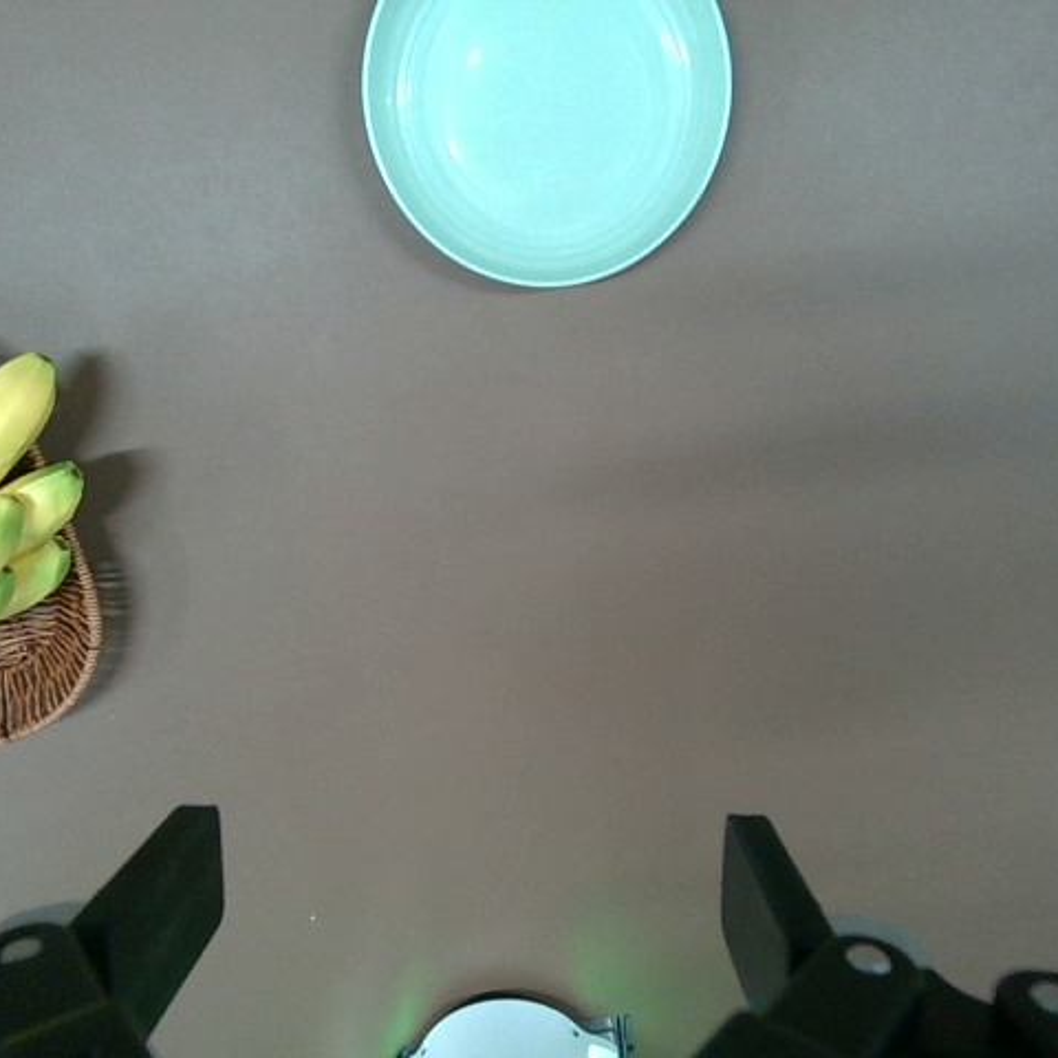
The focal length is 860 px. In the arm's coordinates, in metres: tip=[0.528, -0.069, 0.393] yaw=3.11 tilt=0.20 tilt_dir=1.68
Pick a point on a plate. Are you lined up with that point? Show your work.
Plate: pixel (547, 133)
Spot straight below the gripper: (491, 457)
Gap right in the image ≈ 0.037 m
Gap up in the image ≈ 0.188 m
Image right, in the arm's axes = (cos(yaw), sin(yaw)) = (cos(3.11), sin(3.11)) = (-1.000, 0.032)
Image up, in the arm's axes = (-sin(yaw), cos(yaw)) = (-0.032, -1.000)
Move = gap right × image right + gap up × image up = 0.037 × (-1.000, 0.032) + 0.188 × (-0.032, -1.000) = (-0.043, -0.187) m
Goal = tip + move = (0.528, -0.069) + (-0.043, -0.187) = (0.485, -0.256) m
Distance to move = √((-0.043)² + (-0.187)²) = 0.192 m
Lined up (within 0.02 m)? 0.192 ≥ 0.02, so no
